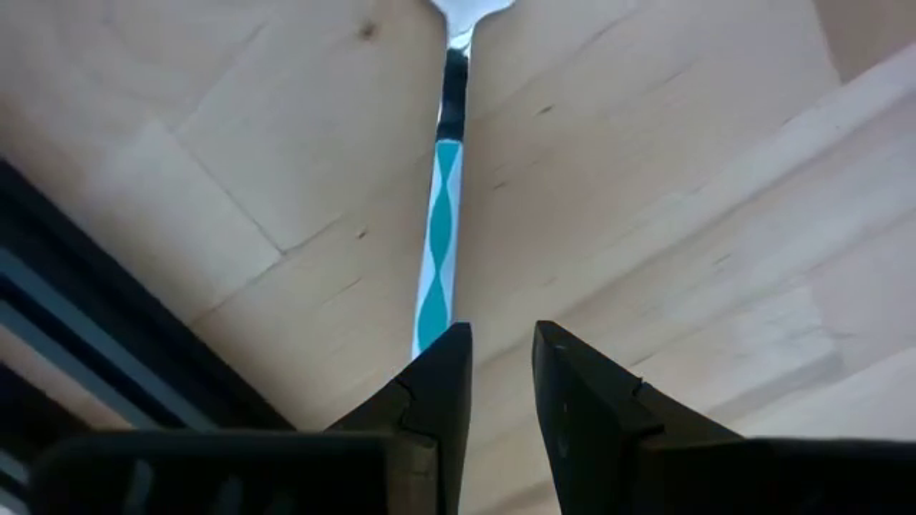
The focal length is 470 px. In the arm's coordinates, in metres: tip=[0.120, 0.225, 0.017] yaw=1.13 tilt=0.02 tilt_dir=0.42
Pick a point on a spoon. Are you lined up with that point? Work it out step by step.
Spoon: pixel (431, 308)
Where the gripper would land: (494, 286)
Gap right in the image ~ -0.019 m
Gap up in the image ~ -0.004 m
Image right, in the arm's axes = (cos(yaw), sin(yaw)) = (cos(1.13), sin(1.13)) = (0.427, 0.904)
Image up, in the arm's axes = (-sin(yaw), cos(yaw)) = (-0.904, 0.427)
Move = gap right * image right + gap up * image up = -0.019 * (0.427, 0.904) + (-0.004) * (-0.904, 0.427) = (-0.004, -0.019) m
Target = tip + move = (0.120, 0.225) + (-0.004, -0.019) = (0.116, 0.206) m
Distance to move = sqrt((-0.004)**2 + (-0.019)**2) = 0.019 m
Lined up (within 0.02 m)? 0.019 < 0.02, so yes
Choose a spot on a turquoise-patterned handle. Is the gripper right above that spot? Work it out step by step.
Turquoise-patterned handle: pixel (437, 271)
Where the gripper would land: (494, 286)
Gap right in the image ~ -0.017 m
Gap up in the image ~ 0.008 m
Image right, in the arm's axes = (cos(yaw), sin(yaw)) = (cos(1.13), sin(1.13)) = (0.427, 0.904)
Image up, in the arm's axes = (-sin(yaw), cos(yaw)) = (-0.904, 0.427)
Move = gap right * image right + gap up * image up = -0.017 * (0.427, 0.904) + 0.008 * (-0.904, 0.427) = (-0.014, -0.012) m
Target = tip + move = (0.120, 0.225) + (-0.014, -0.012) = (0.106, 0.213) m
Distance to move = sqrt((-0.014)**2 + (-0.012)**2) = 0.018 m
Lined up (within 0.02 m)? 0.018 < 0.02, so yes
